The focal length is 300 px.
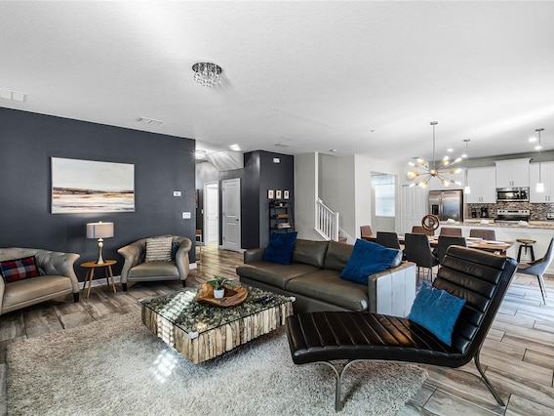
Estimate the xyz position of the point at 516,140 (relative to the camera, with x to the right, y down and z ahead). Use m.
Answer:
(4.89, -1.38, 6.07)

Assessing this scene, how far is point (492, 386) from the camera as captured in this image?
202 cm

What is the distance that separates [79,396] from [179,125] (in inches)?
159

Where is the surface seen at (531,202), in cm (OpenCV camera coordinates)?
(624, -13, 730)

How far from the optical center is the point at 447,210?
8.45 m

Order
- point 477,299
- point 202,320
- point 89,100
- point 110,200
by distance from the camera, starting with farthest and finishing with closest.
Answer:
point 110,200, point 89,100, point 202,320, point 477,299

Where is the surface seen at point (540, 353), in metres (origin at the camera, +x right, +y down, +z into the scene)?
(2.31, 1.27, 2.60)

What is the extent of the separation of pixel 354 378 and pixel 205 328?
1167 millimetres

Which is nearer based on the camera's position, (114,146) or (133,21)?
(133,21)

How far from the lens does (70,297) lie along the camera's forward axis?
432cm

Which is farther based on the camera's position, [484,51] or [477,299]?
[484,51]

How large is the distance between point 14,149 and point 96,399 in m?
3.90

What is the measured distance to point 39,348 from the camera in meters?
2.75

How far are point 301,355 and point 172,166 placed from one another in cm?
483

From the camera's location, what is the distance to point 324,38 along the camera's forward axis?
7.93 feet

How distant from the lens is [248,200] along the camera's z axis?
7814 millimetres

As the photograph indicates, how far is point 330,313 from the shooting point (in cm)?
243

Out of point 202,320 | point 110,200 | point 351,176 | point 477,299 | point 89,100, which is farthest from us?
point 351,176

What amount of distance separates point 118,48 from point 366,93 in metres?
2.61

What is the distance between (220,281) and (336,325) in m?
1.23

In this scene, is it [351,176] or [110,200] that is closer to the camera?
[110,200]

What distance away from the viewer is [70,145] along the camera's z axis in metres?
4.72

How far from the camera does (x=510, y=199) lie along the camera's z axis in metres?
7.55
